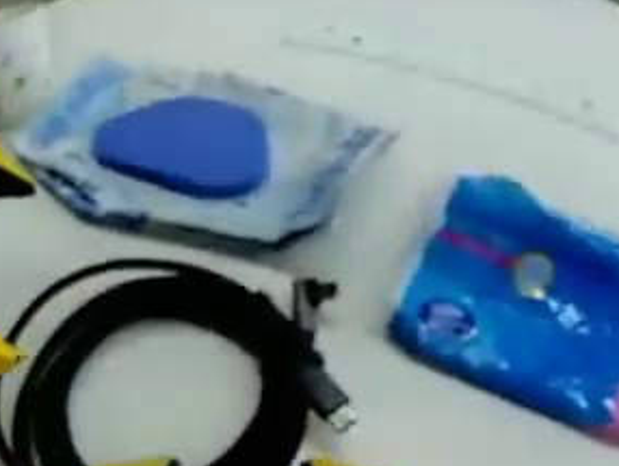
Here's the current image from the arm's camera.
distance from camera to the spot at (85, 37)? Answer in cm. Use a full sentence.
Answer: The distance between the camera and the spot at (85, 37) comes out to 41.2 cm.
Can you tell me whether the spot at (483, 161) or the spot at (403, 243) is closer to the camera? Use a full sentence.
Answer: Of the spot at (483, 161) and the spot at (403, 243), the camera is closer to the spot at (403, 243).
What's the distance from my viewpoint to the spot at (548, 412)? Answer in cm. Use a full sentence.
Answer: The z-distance from the camera to the spot at (548, 412) is 14.3 cm.
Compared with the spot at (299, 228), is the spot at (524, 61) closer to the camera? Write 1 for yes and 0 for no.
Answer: 0
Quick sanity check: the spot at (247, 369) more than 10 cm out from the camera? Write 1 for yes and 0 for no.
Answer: 1
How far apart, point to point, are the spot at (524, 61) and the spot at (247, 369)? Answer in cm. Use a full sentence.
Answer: The segment joining the spot at (524, 61) and the spot at (247, 369) has a length of 35.9 cm.
